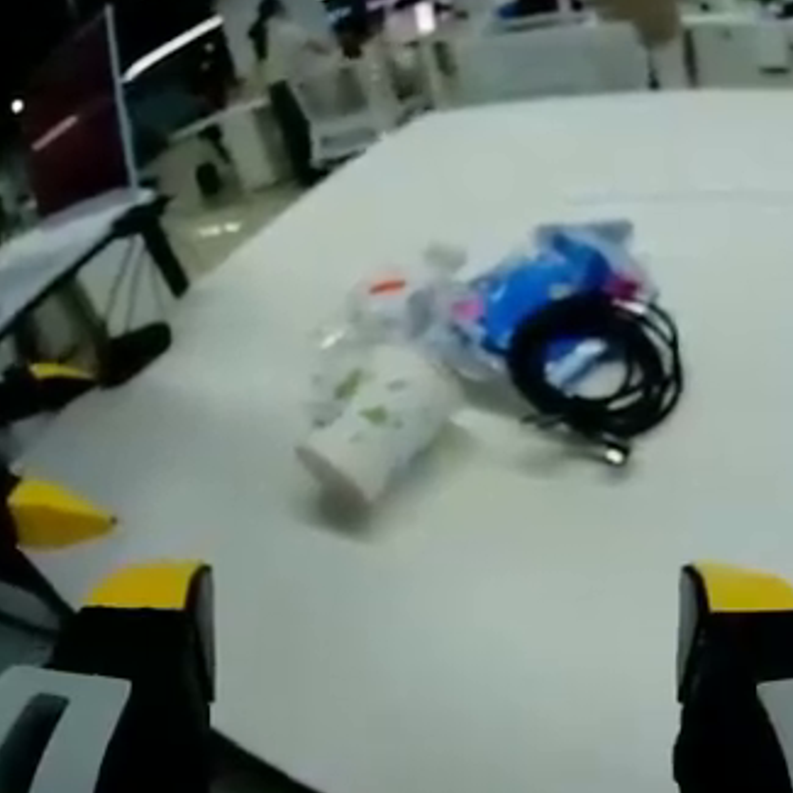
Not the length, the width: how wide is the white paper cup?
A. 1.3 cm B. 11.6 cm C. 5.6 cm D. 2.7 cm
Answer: C.
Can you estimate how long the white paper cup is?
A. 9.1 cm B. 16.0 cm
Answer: A.
